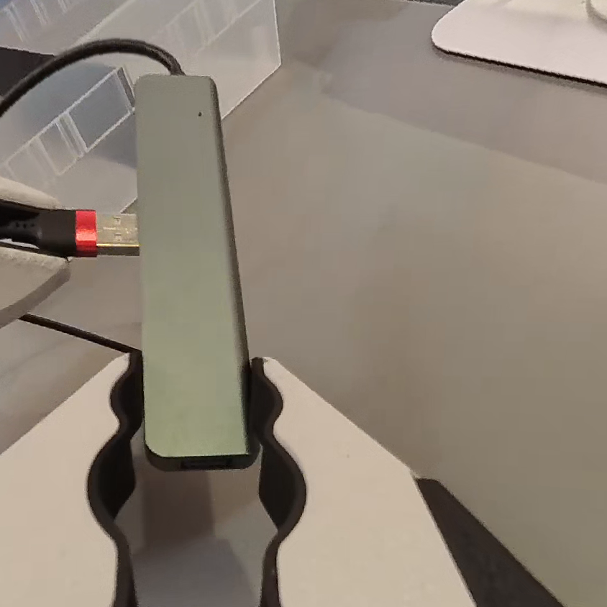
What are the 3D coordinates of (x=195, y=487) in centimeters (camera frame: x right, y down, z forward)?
(-4.8, 8.2, 24.0)

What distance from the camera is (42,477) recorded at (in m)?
0.084

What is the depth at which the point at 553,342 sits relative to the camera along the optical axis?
262mm

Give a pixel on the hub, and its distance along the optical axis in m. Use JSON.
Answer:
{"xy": [190, 254], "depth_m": 0.161}

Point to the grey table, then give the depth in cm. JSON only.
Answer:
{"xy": [560, 329], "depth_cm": 26.6}

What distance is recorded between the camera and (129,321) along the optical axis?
12.67 inches

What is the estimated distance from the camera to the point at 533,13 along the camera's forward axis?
43.1 cm

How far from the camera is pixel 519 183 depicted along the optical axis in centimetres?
33.4

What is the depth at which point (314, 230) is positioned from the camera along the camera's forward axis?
0.342 meters

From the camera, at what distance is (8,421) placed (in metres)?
0.287

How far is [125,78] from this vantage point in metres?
0.360
